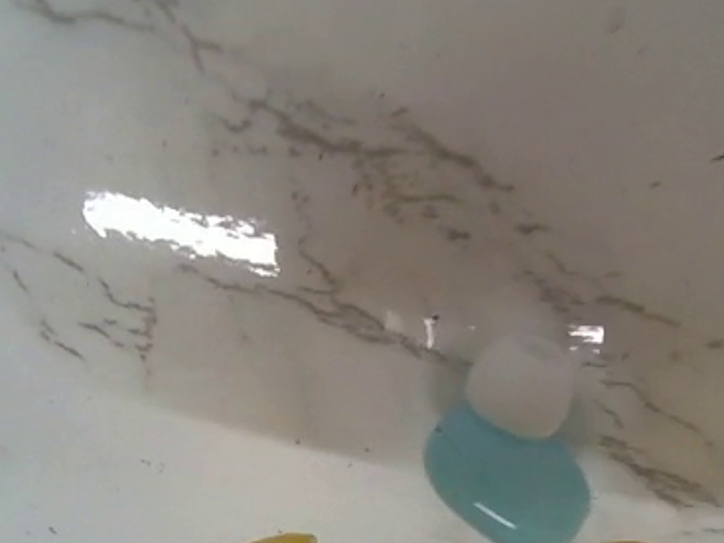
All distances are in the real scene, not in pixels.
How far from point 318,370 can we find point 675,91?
55 millimetres

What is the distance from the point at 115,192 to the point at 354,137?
0.030 m

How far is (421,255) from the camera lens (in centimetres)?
8.9

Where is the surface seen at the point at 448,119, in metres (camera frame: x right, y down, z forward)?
(0.009, -0.016, 0.081)

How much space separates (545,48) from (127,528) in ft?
0.310

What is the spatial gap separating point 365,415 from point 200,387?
0.074 ft

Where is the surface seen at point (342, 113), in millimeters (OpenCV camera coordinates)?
(-2, -17, 83)

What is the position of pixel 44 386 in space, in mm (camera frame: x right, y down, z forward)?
(-43, 16, 112)

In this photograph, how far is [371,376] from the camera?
0.099 metres

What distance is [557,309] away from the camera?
8.8cm

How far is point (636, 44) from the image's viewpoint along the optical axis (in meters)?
0.073

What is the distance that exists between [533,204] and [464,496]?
1.40 inches

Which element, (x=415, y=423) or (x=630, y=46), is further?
(x=415, y=423)

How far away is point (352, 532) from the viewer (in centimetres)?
11.3

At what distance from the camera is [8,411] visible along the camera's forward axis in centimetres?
11.6

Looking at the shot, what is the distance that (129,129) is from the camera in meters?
0.090

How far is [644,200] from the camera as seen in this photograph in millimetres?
80

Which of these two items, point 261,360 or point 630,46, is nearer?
point 630,46

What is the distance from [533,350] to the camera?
0.092 meters

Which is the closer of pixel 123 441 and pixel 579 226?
pixel 579 226

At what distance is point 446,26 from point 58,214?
0.173 ft
